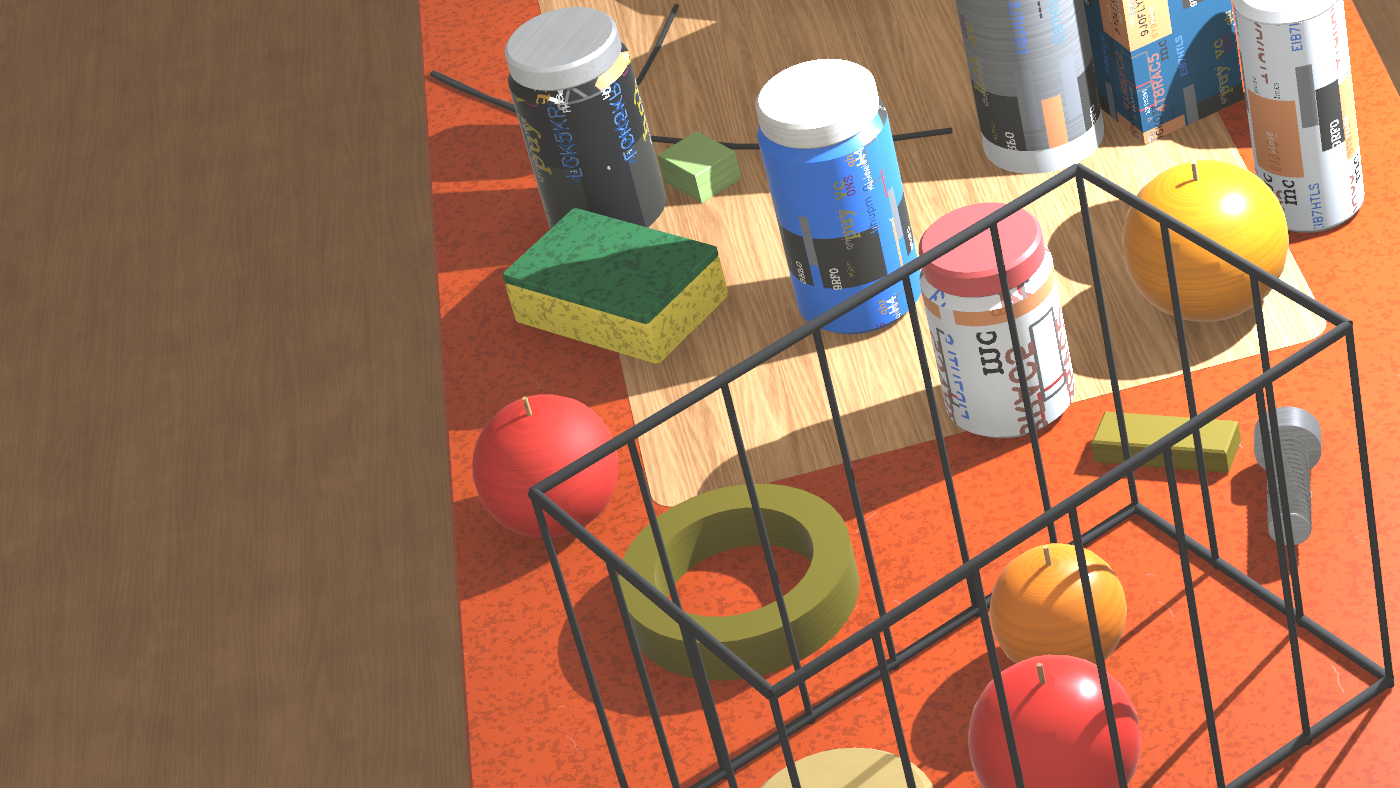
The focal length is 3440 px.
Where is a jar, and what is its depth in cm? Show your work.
Position in the image: (583, 117)
Endpoints: (524, 139), (642, 107)
Size in the image = √((642 - 524)² + (139 - 107)²) = 122 px
Real size ≈ 6.5 cm
Depth = focal length × real size / size in the image = 3440 × 6.5 / 122 = 183.3 cm
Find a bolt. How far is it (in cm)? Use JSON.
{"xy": [1297, 466], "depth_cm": 157.9}
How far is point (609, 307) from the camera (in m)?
1.771
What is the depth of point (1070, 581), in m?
1.503
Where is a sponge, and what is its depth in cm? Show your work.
Position in the image: (616, 285)
Endpoints: (518, 259), (711, 311)
Size in the image = √((711 - 518)² + (311 - 259)²) = 200 px
Real size ≈ 10.8 cm
Depth = focal length × real size / size in the image = 3440 × 10.8 / 200 = 185.8 cm
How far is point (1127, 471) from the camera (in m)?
1.328
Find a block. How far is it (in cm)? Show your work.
Position in the image: (699, 166)
Endpoints: (671, 184), (728, 148)
Size in the image = √((728 - 671)² + (184 - 148)²) = 67 px
Real size ≈ 3.8 cm
Depth = focal length × real size / size in the image = 3440 × 3.8 / 67 = 195.1 cm
